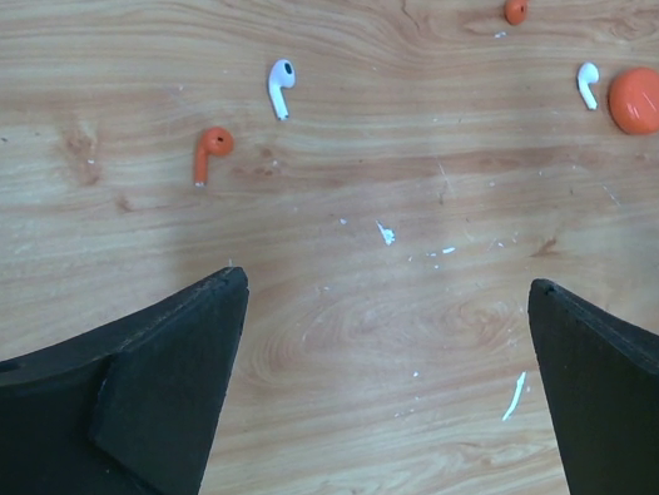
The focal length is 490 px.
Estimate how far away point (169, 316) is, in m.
0.104
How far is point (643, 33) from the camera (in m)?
0.377
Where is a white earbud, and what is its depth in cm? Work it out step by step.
Position in the image: (282, 75)
Edge pixels: (281, 59), (281, 119)
Apparent span = 119 - 59 = 60 px
Actual span ≈ 3.3 cm
Distance from the camera = focal length * actual span / apparent span = 490 * 3.3 / 60 = 26.9 cm
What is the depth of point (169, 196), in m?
0.258
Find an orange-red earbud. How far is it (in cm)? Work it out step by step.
Position in the image: (216, 142)
Edge pixels: (194, 171), (226, 131)
Apparent span = sqrt((226 - 194)^2 + (171 - 131)^2) = 51 px
Actual span ≈ 2.7 cm
Distance from the camera = focal length * actual span / apparent span = 490 * 2.7 / 51 = 25.9 cm
